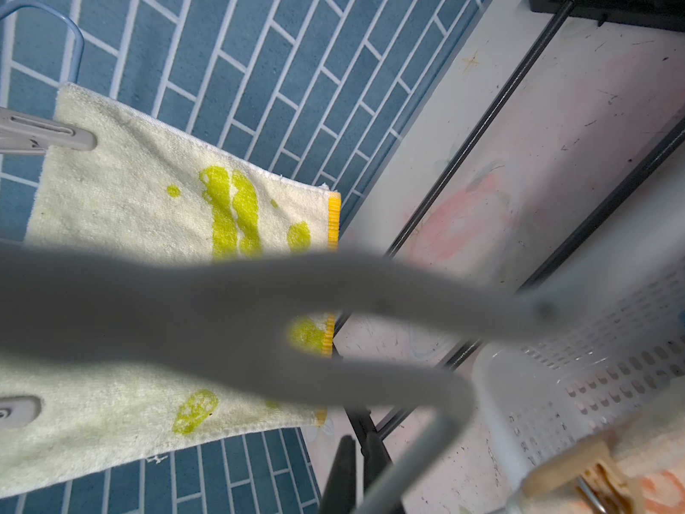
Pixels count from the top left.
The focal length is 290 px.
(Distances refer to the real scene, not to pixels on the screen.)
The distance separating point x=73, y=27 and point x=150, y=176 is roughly 19.4 cm.
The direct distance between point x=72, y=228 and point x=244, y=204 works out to 12.1 cm.
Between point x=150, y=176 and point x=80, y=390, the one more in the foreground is point x=80, y=390.
